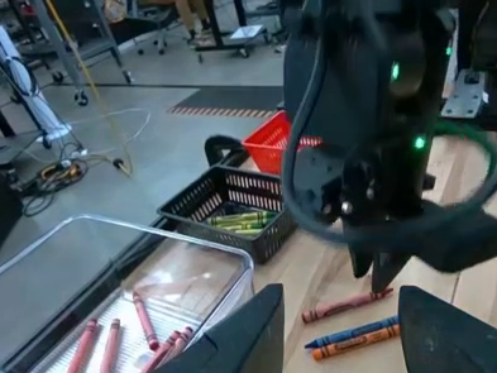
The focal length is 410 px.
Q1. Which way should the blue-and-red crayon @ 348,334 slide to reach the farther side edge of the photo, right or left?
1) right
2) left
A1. 2

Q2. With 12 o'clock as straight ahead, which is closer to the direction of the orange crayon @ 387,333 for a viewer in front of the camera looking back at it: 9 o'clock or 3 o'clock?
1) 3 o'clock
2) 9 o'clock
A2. 2

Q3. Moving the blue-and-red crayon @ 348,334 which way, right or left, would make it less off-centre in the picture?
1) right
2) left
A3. 2

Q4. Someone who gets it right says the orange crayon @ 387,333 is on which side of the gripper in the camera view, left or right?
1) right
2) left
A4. 1

